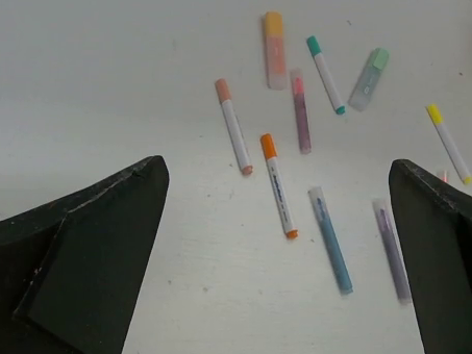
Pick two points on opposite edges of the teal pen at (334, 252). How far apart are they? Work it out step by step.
Physical span ≈ 11.9 cm
Edges: (314, 187), (347, 294)
Span in pixels = √((347 − 314)² + (294 − 187)²) = 112 px
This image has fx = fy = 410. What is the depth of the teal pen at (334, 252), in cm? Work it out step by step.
Distance from the camera = focal length × physical span / span in pixels = 410 × 11.9 / 112 = 43.6 cm
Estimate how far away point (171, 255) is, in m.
0.395
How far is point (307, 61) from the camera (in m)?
0.568
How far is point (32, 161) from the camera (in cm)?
39.2
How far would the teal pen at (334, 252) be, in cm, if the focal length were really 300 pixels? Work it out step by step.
Distance from the camera = focal length × physical span / span in pixels = 300 × 11.9 / 112 = 31.9 cm
